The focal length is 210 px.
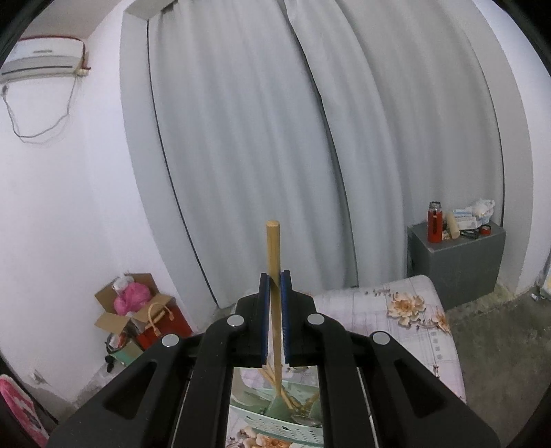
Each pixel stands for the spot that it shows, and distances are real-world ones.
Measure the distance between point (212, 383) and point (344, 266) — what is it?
1.17 meters

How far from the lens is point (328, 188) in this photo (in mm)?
1021

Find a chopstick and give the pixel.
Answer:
(273,262)

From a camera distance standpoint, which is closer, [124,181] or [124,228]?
[124,181]

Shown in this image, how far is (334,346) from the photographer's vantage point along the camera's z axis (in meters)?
0.06

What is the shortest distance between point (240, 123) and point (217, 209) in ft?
1.70

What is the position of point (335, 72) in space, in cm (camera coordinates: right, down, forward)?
(27.1, -67.5, 71.5)

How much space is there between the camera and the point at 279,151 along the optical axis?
998 millimetres

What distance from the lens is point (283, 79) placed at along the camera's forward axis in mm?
859

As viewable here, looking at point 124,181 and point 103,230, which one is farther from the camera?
point 103,230

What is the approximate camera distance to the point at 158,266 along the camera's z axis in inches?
44.51

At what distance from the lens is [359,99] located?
0.77 metres

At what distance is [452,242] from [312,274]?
78.5cm

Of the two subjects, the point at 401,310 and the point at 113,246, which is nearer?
the point at 401,310

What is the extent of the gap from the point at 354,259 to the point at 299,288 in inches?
14.67

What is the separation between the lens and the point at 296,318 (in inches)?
3.26

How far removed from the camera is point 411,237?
1002 mm

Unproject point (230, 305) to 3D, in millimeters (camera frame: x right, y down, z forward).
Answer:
(-315, 580, 1486)
